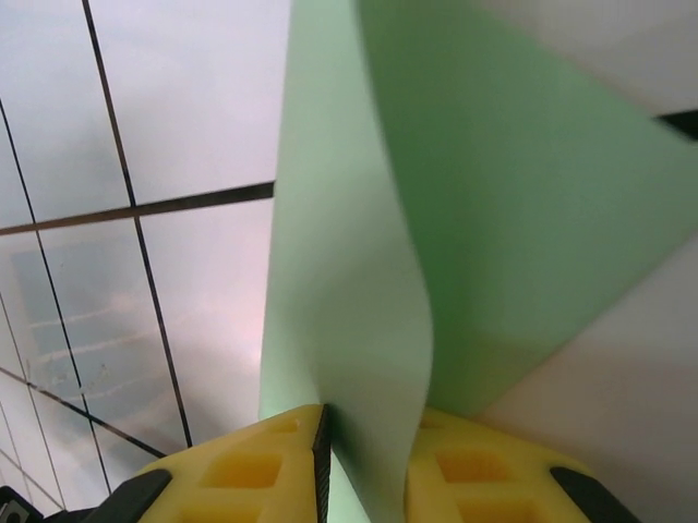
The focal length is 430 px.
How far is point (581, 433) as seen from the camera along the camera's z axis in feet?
0.232

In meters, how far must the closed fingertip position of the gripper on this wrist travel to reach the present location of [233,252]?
0.055

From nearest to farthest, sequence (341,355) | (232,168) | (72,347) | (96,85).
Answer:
1. (341,355)
2. (232,168)
3. (96,85)
4. (72,347)

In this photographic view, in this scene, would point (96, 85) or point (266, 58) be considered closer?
point (266, 58)

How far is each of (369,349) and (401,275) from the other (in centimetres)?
1.5

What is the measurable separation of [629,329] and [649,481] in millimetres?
25

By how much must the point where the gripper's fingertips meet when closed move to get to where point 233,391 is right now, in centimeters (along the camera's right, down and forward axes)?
(-3.7, 0.4, 3.9)

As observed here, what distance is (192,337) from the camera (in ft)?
0.456

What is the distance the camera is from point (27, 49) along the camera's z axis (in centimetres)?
16.3

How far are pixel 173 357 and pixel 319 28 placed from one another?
0.388 feet

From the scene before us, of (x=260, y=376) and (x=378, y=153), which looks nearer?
(x=378, y=153)

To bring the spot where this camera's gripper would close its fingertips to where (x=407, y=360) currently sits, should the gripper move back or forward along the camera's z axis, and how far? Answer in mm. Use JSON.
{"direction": "back", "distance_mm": 18}

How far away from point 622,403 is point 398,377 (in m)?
0.035

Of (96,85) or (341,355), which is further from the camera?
(96,85)

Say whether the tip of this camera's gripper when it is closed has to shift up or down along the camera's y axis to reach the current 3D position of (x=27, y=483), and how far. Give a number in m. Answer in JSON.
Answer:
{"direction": "down", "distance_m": 0.151}

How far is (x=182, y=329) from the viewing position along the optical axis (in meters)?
0.142

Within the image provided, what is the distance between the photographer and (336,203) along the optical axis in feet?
0.267

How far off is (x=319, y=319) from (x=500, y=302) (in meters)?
0.036

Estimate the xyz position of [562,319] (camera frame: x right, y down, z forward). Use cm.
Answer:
(3.4, 0.8, 6.8)

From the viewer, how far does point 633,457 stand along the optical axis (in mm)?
67

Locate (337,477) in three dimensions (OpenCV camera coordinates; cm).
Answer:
(-0.2, 4.7, 9.5)

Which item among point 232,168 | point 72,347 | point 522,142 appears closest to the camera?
point 522,142

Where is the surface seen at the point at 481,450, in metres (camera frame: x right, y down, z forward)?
(0.022, 0.030, 0.069)

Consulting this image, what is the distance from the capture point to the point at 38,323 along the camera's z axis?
23.7cm

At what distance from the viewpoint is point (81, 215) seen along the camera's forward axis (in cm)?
17.0

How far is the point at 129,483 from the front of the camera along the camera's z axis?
0.061 meters

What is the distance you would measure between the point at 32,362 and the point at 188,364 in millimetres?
190
